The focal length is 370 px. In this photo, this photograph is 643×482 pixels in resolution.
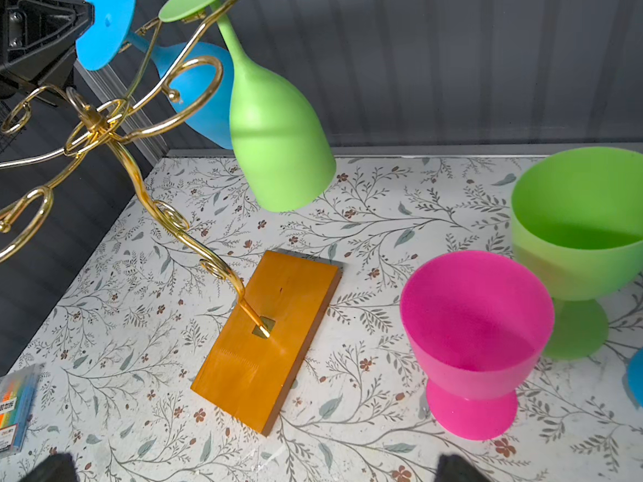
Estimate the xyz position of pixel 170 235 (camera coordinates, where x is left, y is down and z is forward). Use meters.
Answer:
(0.294, -0.010, 0.673)

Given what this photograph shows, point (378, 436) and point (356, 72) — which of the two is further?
point (356, 72)

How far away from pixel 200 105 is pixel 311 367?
0.303m

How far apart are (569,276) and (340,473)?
0.255 metres

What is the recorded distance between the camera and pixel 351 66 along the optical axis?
0.560m

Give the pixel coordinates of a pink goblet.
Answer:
[473,336]

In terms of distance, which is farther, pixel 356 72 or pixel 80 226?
pixel 80 226

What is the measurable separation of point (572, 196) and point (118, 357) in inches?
23.21

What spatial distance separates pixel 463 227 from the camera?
1.610 ft

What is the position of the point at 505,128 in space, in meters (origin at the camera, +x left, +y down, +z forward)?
(-0.237, -0.139, 0.558)

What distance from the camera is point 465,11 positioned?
461 mm

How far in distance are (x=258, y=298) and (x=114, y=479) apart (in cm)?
28.6

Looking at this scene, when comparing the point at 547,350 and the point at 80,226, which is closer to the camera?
the point at 547,350

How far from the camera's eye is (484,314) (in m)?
0.307

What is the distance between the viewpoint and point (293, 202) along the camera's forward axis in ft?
1.097

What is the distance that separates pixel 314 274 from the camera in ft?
1.608

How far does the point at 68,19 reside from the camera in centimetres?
27.6

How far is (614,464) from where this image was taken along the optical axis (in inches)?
12.70
